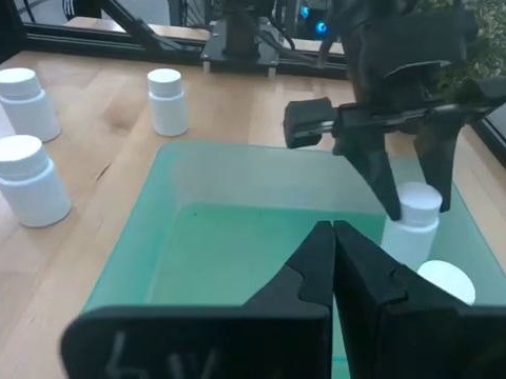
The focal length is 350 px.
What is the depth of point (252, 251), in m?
0.298
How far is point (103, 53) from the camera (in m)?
0.554
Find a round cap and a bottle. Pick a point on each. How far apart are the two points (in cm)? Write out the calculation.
Round cap: at (440, 273), depth ~ 21.3 cm
Bottle: at (30, 184), depth ~ 26.5 cm
Offset in the image plane ~ 30.2 cm
Depth offset = 26.5 - 21.3 = 5.2 cm
Straight-line distance = sqrt(offset in the image plane**2 + depth offset**2) = sqrt(30.2**2 + 5.2**2) = 30.6 cm
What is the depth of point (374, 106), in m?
0.261
